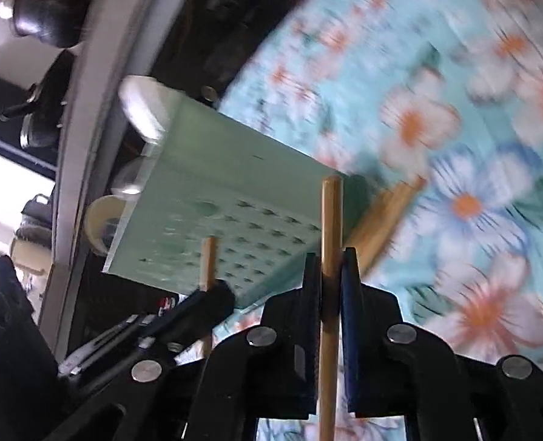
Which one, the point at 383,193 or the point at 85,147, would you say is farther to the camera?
the point at 85,147

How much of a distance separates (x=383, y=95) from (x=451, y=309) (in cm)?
14.9

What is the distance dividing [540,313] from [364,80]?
0.206m

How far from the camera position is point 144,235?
0.822 ft

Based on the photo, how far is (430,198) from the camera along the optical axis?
18.8 cm

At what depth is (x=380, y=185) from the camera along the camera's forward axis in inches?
9.30

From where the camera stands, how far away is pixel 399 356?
73 mm

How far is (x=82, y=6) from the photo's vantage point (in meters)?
0.571

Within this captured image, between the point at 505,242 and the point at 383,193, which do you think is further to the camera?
the point at 383,193

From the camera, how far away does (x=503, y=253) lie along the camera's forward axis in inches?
5.53

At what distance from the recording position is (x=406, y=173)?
21.1cm

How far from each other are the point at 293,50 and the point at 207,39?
67.5 cm

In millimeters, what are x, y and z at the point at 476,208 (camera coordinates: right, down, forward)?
(95, -3, 156)

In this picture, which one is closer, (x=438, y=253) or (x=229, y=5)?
(x=438, y=253)

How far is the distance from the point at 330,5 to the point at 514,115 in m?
0.267

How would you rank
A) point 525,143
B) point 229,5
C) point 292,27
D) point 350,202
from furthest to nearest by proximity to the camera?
1. point 229,5
2. point 292,27
3. point 350,202
4. point 525,143

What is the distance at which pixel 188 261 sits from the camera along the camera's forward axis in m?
0.283

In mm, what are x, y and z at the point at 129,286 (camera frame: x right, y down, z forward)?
(-645, 309, 1592)

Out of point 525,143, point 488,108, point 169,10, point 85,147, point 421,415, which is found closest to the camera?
point 421,415

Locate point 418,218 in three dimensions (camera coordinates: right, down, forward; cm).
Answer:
(8.0, 0.0, 19.3)

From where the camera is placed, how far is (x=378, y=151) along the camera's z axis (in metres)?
0.240

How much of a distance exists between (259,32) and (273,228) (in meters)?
0.710

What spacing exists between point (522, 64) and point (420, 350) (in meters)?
0.165
